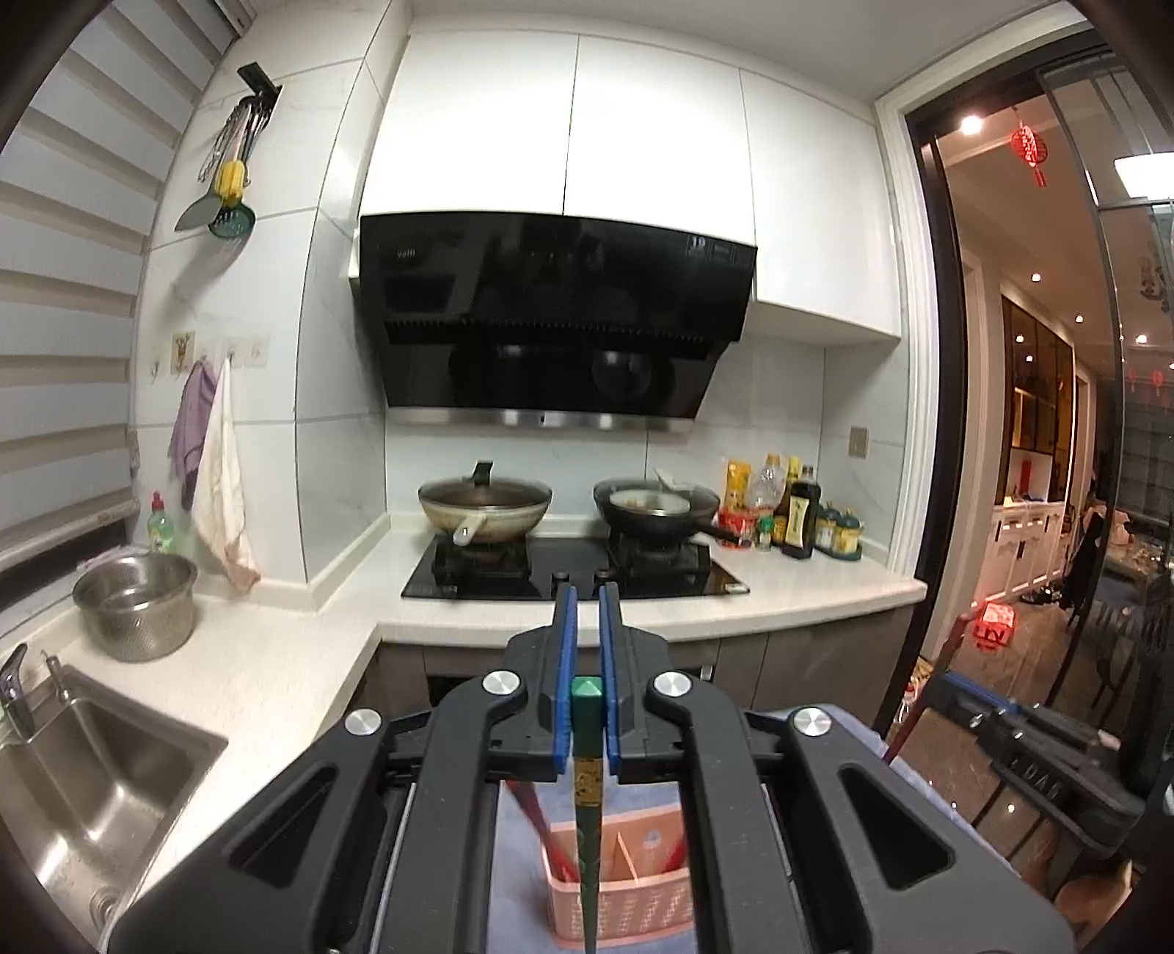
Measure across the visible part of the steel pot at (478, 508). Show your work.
Actual size ≈ 17.5 cm
Edges: (474, 470), (504, 540)
Size in the image = √((504 − 474)² + (540 − 470)²) = 76 px
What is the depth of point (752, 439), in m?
1.428
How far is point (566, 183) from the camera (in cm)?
83.9
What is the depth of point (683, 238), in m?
0.873
